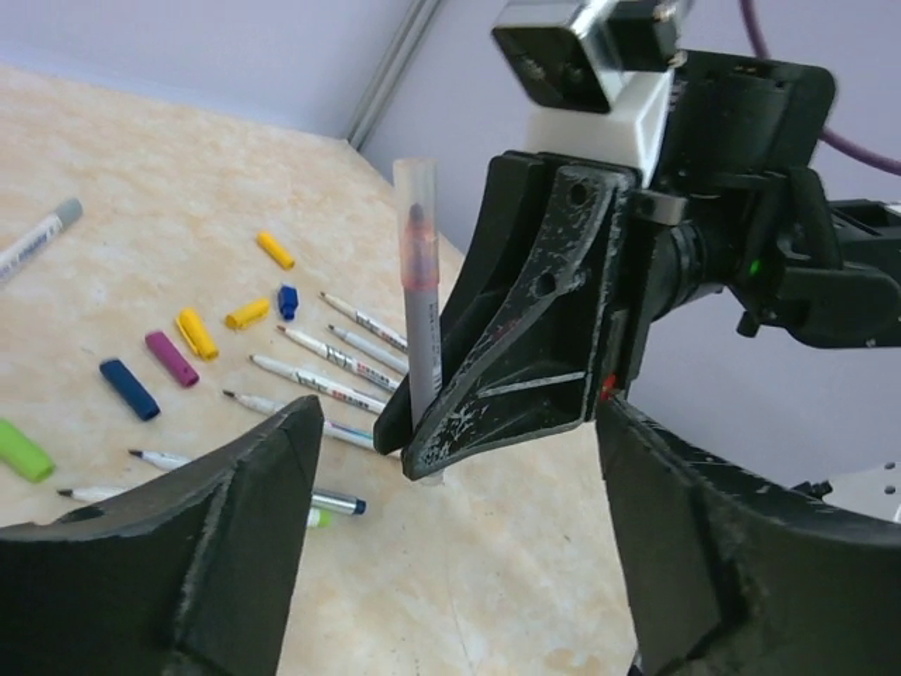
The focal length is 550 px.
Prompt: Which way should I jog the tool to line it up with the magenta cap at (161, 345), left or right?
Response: left

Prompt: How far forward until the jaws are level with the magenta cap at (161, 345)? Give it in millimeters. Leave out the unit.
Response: 133

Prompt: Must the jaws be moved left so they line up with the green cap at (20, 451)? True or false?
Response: True

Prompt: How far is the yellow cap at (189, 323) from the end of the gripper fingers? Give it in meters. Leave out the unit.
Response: 0.288

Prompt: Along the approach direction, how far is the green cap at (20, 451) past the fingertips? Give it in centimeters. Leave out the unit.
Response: 3.8

